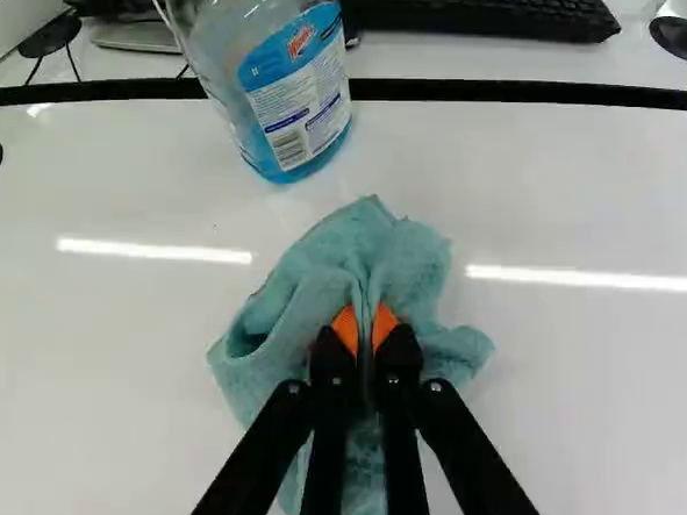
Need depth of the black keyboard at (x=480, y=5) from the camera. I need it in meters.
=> 0.303 m
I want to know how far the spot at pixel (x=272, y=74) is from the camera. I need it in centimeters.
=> 18.4 cm
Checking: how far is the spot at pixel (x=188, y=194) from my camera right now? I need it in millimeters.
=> 275 mm
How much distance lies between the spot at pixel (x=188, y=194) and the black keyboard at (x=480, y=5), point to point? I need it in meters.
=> 0.373 m
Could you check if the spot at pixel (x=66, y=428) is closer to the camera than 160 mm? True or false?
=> false
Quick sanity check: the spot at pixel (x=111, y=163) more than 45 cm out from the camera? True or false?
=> false
